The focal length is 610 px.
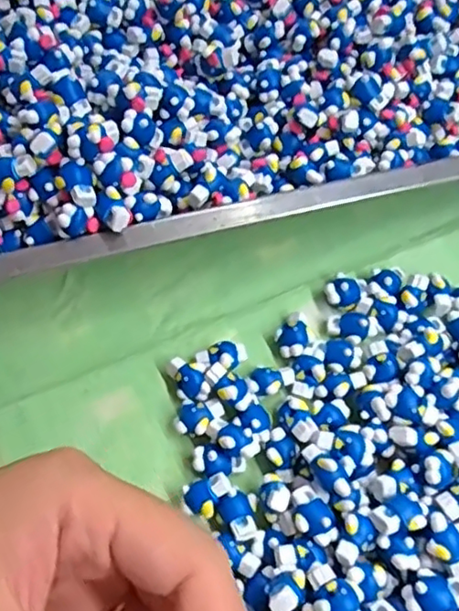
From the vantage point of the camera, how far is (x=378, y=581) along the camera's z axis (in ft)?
0.75

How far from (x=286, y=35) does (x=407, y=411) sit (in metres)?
0.20

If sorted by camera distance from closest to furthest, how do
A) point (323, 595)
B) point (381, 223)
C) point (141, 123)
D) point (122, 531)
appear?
1. point (122, 531)
2. point (323, 595)
3. point (141, 123)
4. point (381, 223)

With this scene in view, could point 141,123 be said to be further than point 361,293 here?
No

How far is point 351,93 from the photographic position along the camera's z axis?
308 mm

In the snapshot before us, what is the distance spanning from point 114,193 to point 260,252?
0.288ft

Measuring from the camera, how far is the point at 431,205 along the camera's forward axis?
1.075 ft

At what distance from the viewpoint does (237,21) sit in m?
0.32

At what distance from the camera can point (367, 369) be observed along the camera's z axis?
272 millimetres

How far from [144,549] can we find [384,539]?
0.12 m

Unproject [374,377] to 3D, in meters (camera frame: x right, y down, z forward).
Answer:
(0.061, 0.030, 0.270)

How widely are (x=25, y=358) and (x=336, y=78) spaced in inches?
8.08

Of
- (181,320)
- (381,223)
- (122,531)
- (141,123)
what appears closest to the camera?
(122,531)

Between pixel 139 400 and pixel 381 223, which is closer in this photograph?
pixel 139 400

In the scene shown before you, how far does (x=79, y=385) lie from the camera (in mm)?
265

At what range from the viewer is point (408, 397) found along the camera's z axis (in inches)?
10.21

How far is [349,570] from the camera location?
0.23 metres

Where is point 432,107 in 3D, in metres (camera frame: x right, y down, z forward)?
(0.103, -0.102, 0.323)

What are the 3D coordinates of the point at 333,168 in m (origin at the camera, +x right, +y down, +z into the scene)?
(0.048, -0.065, 0.295)

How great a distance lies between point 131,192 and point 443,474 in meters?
0.17

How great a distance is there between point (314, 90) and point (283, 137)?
0.03 meters

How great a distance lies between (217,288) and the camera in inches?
11.48
